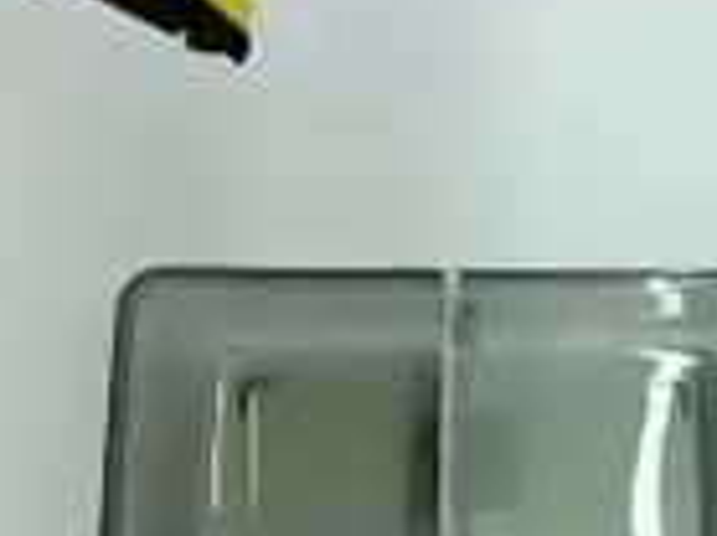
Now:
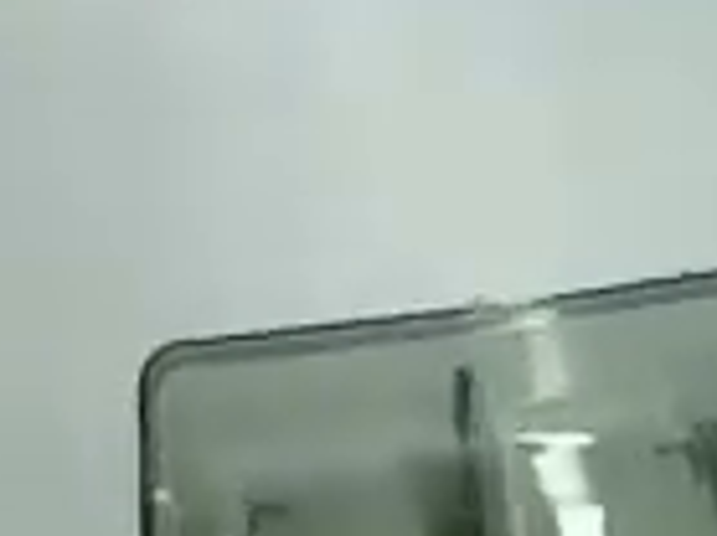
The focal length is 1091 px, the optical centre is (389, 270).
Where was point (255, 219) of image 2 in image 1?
[298, 60]
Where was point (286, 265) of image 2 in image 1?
[322, 117]
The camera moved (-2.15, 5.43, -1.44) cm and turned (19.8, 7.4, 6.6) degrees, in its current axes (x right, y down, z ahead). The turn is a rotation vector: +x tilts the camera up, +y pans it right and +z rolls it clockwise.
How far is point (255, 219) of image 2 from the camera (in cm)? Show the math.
In image 1: (298, 60)
Lens distortion: small
Without the rotation = (298, 60) rotated by (-19.8, -7.4, -6.6) degrees = (151, 461)
Shift in y = 461 - 219 = 242 px
Pixels from centre = 461 - 270 = 191 px
Depth = (focal length × move down - pixels from centre × move ahead) / shift = (1091 × 5.43 - 191 × (-1.44)) / 242 = (5924.13 - (-275.04)) / 242 = 6199.17 / 242 = 25.6 cm
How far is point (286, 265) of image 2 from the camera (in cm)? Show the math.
In image 1: (322, 117)
Lens distortion: small
Without the rotation = (322, 117) rotated by (-19.8, -7.4, -6.6) degrees = (180, 516)
Shift in y = 516 - 265 = 251 px
Pixels from centre = 516 - 270 = 246 px
Depth = (focal length × move down - pixels from centre × move ahead) / shift = (1091 × 5.43 - 246 × (-1.44)) / 251 = (5924.13 - (-354.24)) / 251 = 6278.37 / 251 = 25.0 cm
